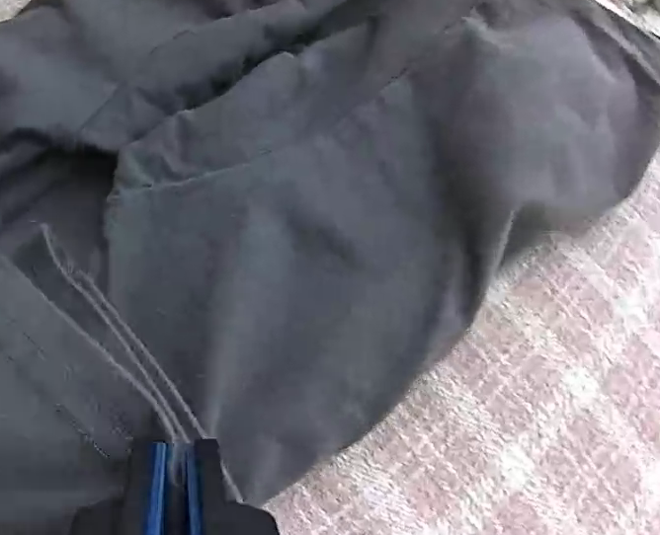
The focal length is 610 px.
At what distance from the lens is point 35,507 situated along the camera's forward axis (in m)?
0.135

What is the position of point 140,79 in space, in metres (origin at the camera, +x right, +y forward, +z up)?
(-0.064, 0.199, 0.067)

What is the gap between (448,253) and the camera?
194mm

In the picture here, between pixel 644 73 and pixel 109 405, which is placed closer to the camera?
pixel 109 405

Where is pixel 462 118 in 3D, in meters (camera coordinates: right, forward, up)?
(0.048, 0.205, 0.051)

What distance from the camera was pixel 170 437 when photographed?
146mm

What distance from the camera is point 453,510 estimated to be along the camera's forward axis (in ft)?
0.612

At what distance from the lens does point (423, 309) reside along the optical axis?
0.186 meters

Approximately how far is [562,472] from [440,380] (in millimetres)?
57

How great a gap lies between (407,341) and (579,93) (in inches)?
5.13

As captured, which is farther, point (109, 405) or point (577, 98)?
point (577, 98)

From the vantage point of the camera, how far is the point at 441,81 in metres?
0.211

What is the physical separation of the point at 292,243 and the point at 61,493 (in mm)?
97

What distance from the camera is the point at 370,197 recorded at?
193 millimetres

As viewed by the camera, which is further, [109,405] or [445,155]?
[445,155]

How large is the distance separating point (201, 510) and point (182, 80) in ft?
0.508

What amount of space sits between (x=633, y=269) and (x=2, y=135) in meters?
0.258

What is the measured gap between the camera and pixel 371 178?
196 mm

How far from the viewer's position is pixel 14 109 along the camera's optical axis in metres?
0.182

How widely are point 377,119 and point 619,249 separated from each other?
0.426 ft

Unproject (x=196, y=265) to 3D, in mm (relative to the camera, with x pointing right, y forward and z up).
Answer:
(-39, 174, 1)
